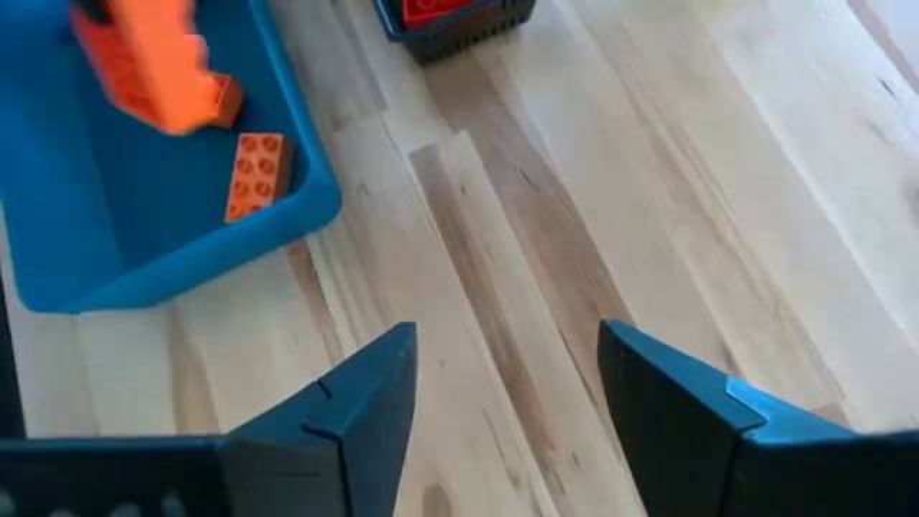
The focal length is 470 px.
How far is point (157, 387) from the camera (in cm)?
30.8
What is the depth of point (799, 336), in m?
0.271
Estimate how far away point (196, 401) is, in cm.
30.3
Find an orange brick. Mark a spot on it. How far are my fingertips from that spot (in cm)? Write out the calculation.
Where the fingertips would meet: pixel (513, 338), depth ≈ 10.9 cm
Orange brick: pixel (263, 160), depth ≈ 30.8 cm
Forward = object depth − fingertip depth = 30.8 − 10.9 = 19.9 cm
Right of the fingertips ≈ -14.7 cm
Down from the fingertips ≈ -8.4 cm
Distance = √(forward² + right² + down²) = √(19.9² + (-14.7)² + (-8.4)²) = 26.1 cm
